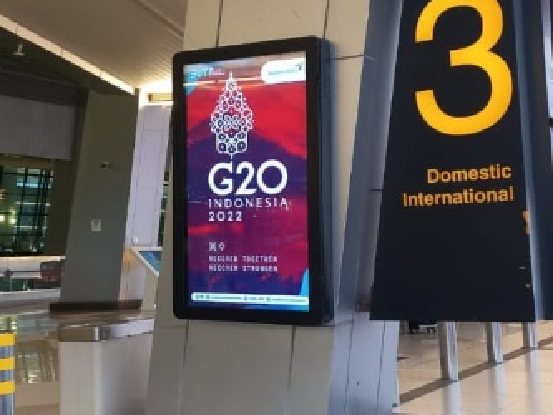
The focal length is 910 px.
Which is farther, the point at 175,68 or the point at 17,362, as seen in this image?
the point at 17,362

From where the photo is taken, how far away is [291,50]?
5.03 meters

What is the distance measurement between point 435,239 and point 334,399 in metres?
1.04

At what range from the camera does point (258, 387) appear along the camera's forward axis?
16.9 feet

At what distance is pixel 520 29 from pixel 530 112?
41cm

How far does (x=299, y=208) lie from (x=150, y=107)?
58.1ft

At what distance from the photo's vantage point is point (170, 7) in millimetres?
14613

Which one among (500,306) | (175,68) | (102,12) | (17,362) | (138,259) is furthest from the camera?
(138,259)

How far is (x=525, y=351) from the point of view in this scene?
1275 centimetres

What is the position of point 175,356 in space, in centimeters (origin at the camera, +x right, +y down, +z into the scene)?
(-61, 88, 543)

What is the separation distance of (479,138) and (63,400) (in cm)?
308

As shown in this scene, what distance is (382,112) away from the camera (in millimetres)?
5288

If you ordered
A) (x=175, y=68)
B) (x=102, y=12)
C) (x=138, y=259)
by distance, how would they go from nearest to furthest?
(x=175, y=68), (x=102, y=12), (x=138, y=259)

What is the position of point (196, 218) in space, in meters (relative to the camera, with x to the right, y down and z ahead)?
(-0.48, 0.06, 5.36)

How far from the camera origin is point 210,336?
5341mm

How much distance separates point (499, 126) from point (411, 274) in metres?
0.89

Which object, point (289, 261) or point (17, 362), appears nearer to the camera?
point (289, 261)

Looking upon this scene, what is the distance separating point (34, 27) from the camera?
16299 millimetres

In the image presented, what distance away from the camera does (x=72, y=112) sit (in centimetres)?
2457

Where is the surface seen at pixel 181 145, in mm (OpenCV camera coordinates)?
(-569, -373, 5404)

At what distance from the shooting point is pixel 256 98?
515 centimetres

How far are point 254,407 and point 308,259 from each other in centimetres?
91

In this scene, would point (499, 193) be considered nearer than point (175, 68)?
Yes
